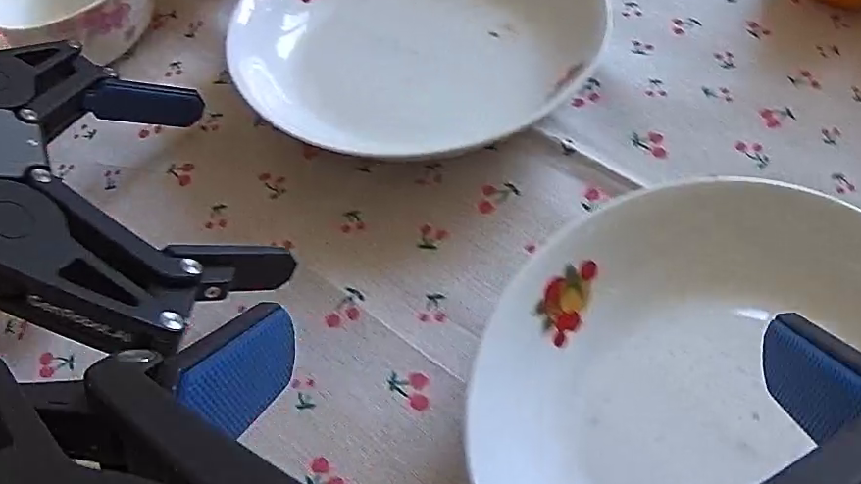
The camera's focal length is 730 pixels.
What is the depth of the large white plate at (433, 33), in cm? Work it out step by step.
Real span ≈ 17.9 cm
Opposite edges: (227, 36), (605, 36)
Apparent span = 605 - 227 = 378 px
Distance from the camera = focal length × real span / apparent span = 730 × 17.9 / 378 = 34.6 cm
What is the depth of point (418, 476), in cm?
22.6
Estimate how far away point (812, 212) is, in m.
0.26
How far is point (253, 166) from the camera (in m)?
0.32
